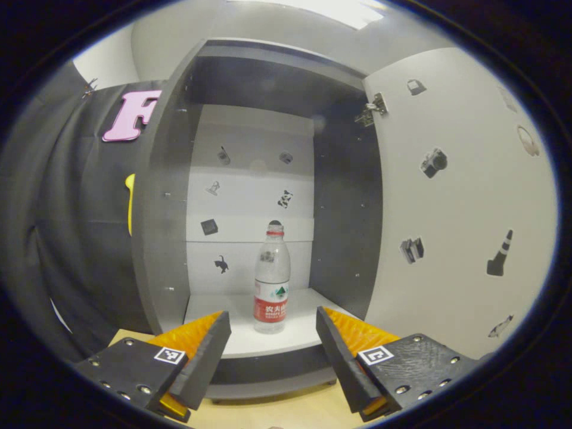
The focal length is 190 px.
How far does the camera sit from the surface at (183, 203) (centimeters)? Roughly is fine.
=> 13cm
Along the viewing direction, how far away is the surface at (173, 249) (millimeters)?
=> 97mm
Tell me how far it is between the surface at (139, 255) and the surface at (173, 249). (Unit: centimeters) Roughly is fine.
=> 5cm
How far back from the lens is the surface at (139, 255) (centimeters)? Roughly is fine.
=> 5cm
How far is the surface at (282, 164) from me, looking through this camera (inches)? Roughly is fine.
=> 7in
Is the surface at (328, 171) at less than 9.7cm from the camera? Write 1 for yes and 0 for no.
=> 0
